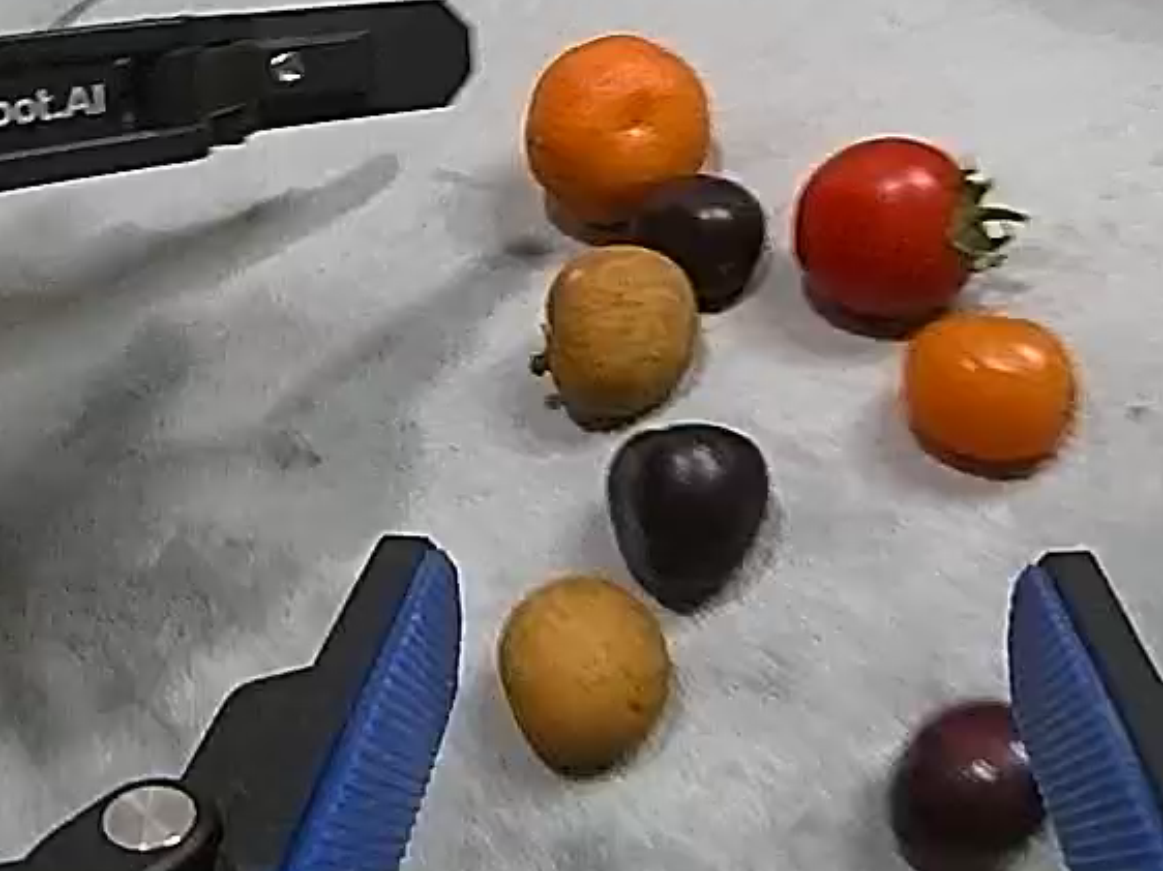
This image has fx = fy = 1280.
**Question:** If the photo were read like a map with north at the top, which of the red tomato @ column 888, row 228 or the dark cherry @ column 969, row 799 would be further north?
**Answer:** the red tomato

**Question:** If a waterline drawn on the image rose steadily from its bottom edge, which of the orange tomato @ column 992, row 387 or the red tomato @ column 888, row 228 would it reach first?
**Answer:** the orange tomato

